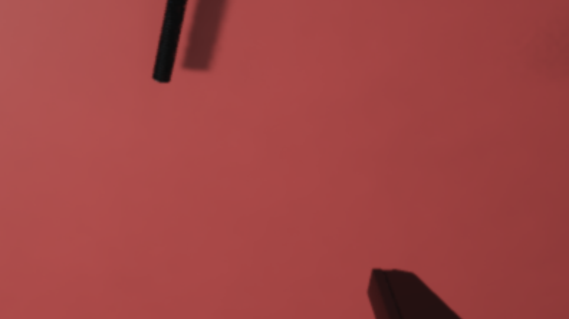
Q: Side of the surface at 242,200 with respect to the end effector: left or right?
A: right
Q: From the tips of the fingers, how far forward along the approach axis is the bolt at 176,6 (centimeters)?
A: 10.8 cm
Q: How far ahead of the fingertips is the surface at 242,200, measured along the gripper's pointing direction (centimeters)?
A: 12.0 cm
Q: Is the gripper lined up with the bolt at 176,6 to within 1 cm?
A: no
